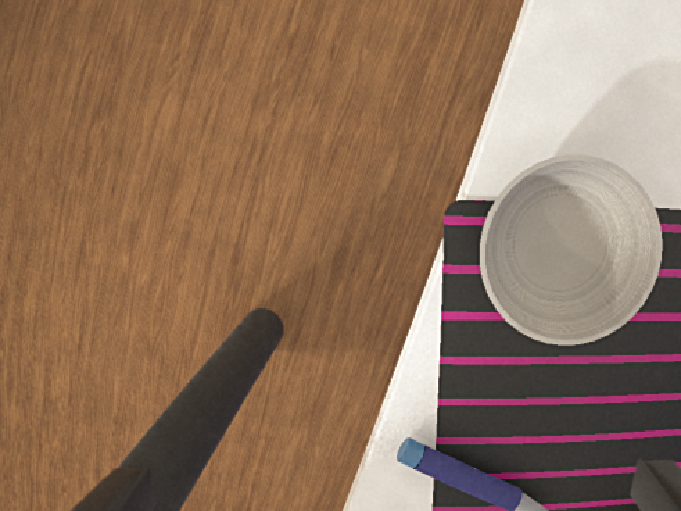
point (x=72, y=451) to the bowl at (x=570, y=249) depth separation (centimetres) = 100.5
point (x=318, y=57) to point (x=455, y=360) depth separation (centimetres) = 71.8
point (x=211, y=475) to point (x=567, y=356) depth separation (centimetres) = 94.7
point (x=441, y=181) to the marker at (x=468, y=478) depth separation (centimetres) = 74.1
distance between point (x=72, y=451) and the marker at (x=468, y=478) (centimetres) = 132.0
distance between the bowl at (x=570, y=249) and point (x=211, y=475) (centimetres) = 119.3
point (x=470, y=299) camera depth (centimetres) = 31.9
